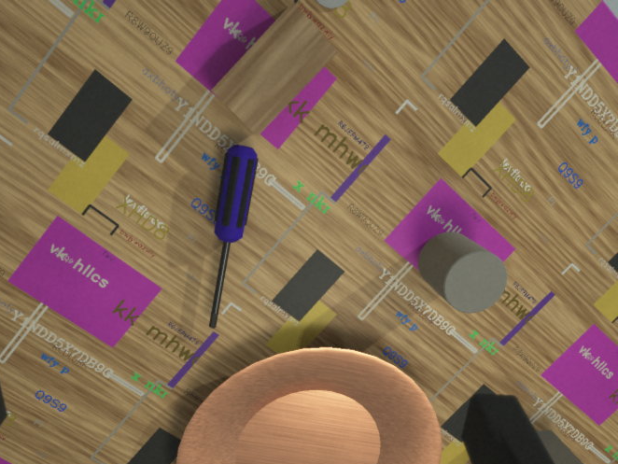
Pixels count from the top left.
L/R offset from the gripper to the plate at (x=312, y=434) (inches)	1.0 right
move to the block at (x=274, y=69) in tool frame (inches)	0.1 right, 2.0 up, 7.4 forward
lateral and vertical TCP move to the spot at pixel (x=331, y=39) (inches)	1.2 right, 2.5 up
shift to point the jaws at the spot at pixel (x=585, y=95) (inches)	7.2 right, 1.3 up
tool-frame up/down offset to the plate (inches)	7.2 down
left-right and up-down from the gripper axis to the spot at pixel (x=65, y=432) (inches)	5.3 left, 6.7 down
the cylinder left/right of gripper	right
